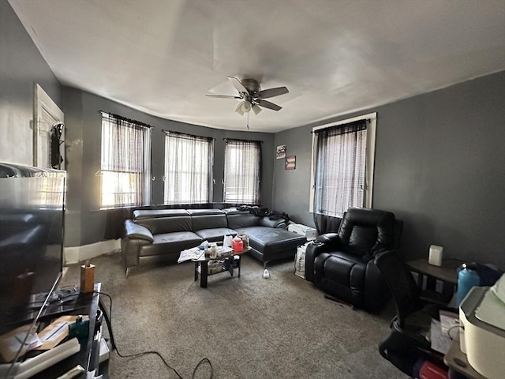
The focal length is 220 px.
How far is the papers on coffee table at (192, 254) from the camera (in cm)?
290.8
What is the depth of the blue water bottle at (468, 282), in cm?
177.0
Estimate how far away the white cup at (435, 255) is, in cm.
241.4
